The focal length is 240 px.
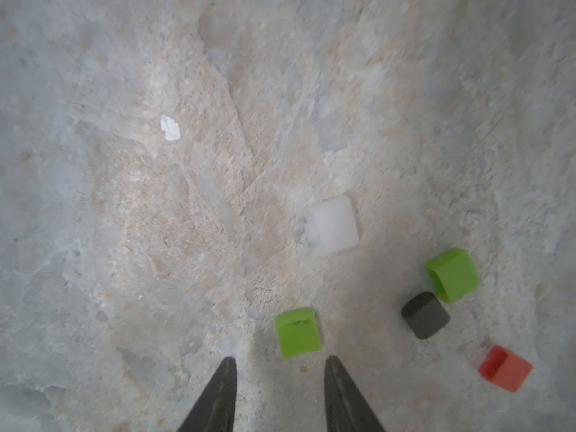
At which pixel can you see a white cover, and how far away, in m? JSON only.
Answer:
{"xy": [333, 226], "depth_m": 0.104}

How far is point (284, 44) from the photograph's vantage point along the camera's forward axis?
3.94 inches

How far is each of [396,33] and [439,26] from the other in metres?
0.018

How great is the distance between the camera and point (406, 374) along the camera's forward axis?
0.126 m

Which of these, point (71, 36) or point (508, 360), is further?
point (508, 360)

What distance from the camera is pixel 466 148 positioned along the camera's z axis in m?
0.113

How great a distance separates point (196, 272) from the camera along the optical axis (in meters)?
0.107

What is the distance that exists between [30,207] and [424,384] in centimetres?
20.2

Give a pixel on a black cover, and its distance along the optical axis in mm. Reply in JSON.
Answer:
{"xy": [426, 315], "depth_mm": 113}

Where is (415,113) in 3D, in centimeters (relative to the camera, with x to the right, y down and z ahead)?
(5.5, -4.1, 10.9)

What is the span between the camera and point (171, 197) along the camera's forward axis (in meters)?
0.102

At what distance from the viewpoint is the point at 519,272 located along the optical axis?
0.409 ft

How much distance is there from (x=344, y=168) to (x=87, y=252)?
0.117m

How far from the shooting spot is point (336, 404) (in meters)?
0.073

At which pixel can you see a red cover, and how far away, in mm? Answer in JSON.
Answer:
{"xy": [505, 368], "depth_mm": 121}

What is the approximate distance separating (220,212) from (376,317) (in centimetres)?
8.9

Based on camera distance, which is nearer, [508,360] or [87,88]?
[87,88]

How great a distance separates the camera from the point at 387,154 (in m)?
0.110

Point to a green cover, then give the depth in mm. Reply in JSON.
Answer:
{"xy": [296, 333], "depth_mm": 107}

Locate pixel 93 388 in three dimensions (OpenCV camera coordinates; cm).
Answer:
(-9.4, 7.7, 10.9)
